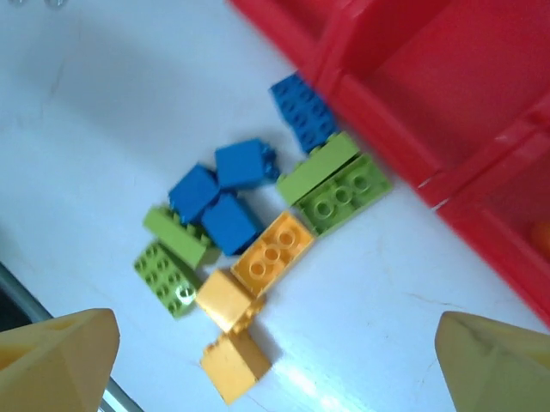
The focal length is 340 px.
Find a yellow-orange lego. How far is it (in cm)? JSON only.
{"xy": [266, 261], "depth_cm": 25.7}
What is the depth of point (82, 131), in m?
0.359
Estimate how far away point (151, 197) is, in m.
0.321
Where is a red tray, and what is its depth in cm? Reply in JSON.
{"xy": [440, 81], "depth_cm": 25.1}
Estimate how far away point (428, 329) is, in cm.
23.6
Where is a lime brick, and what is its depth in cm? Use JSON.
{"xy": [340, 149], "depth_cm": 23.9}
